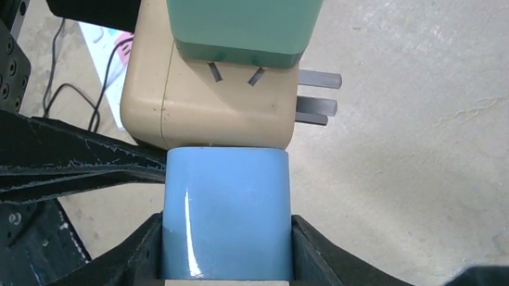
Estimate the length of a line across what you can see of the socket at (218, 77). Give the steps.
Physical size ≈ 5.5 cm
Edge pixels: (130, 59), (295, 93)
Size in the image = √((295 - 130)² + (93 - 59)²) = 168 px
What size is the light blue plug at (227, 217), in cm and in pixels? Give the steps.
Physical size ≈ 4.1 cm
Edge pixels: (227, 147), (227, 279)
Size in the image = 279 - 147 = 132 px
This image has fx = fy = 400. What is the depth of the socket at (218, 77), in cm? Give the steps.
Distance from the camera = focal length × physical size / size in the image = 400 × 5.5 / 168 = 13.1 cm
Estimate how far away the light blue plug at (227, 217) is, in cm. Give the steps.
Distance from the camera = focal length × physical size / size in the image = 400 × 4.1 / 132 = 12.4 cm
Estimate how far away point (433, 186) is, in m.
0.260
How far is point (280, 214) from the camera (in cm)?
12.5
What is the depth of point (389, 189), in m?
0.272
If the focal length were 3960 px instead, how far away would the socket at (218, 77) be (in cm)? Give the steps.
Distance from the camera = focal length × physical size / size in the image = 3960 × 5.5 / 168 = 129.6 cm
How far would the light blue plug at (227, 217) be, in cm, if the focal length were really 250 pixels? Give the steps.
Distance from the camera = focal length × physical size / size in the image = 250 × 4.1 / 132 = 7.8 cm
